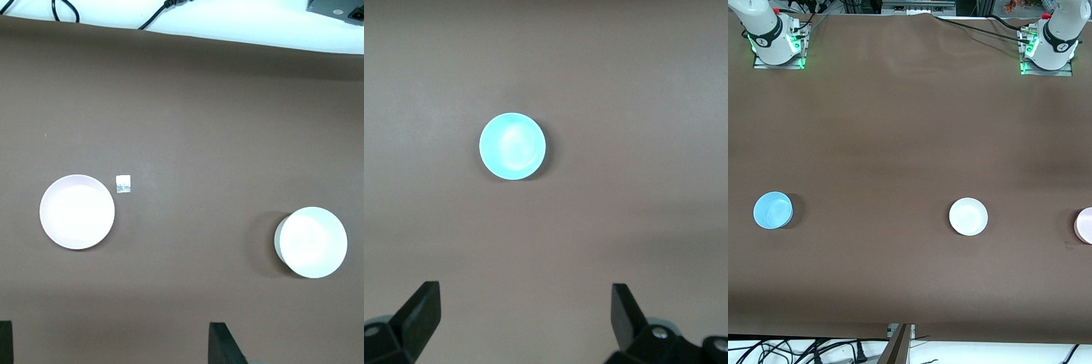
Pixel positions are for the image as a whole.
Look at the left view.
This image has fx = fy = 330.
(1) How far do I shift left or right to line up with the white plate at 77,211 in inches? No need to be exact. Digits only. Use signs: + is right.
Solution: -3
(2) How far is the white plate at 77,211 in front of your fingers, counting only the direction they point in inches? No need to be exact. Digits only.
Solution: 16
